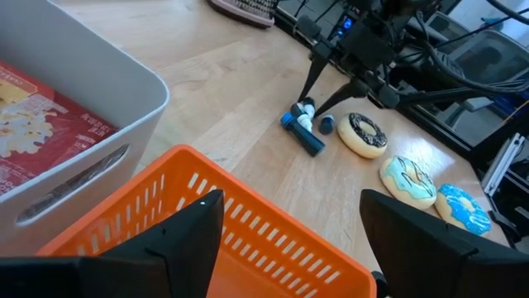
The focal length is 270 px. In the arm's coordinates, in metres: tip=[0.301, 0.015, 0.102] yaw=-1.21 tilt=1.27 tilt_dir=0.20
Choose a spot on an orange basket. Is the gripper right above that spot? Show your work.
Orange basket: pixel (278, 261)
Spot straight below the gripper: (201, 297)
Error right in the picture ≈ 0.043 m
Error up in the picture ≈ 0.023 m
Picture right, in the arm's axes = (cos(yaw), sin(yaw)) = (cos(-1.21), sin(-1.21)) = (0.353, -0.936)
Picture up, in the arm's axes = (-sin(yaw), cos(yaw)) = (0.936, 0.353)
Move = error right × picture right + error up × picture up = 0.043 × (0.353, -0.936) + 0.023 × (0.936, 0.353) = (0.037, -0.032) m
Goal = tip + move = (0.301, 0.015) + (0.037, -0.032) = (0.338, -0.017) m
Distance to move = √(0.037² + (-0.032)²) = 0.049 m
Lined up (within 0.02 m)? 0.049 ≥ 0.02, so no
